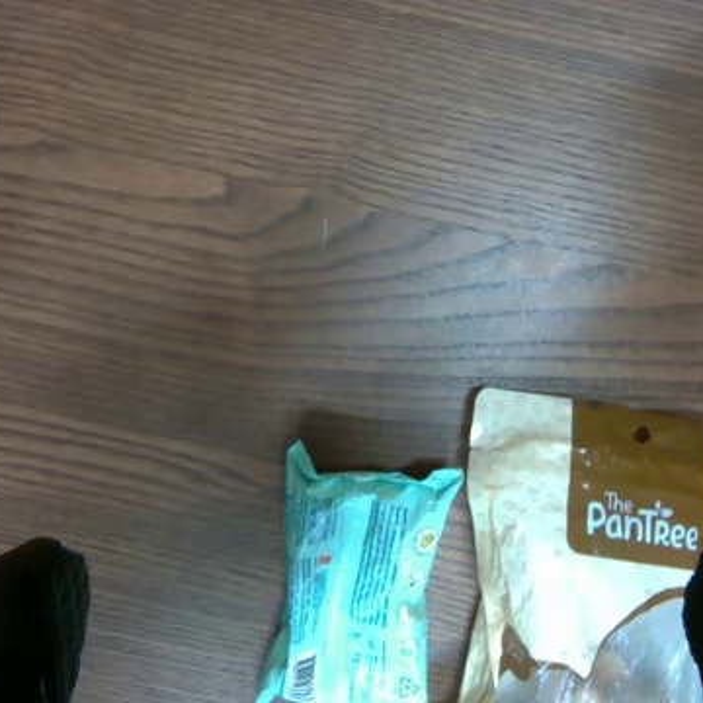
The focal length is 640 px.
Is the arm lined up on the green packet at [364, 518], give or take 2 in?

no

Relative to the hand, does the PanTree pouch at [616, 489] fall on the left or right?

right

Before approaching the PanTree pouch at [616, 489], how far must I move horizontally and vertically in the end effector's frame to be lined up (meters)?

right by 0.103 m; down by 0.102 m

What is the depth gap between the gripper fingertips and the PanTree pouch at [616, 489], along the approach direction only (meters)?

approximately 0.151 m

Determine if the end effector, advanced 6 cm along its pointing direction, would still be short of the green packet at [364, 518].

yes

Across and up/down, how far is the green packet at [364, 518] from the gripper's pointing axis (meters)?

left by 0.007 m; down by 0.108 m

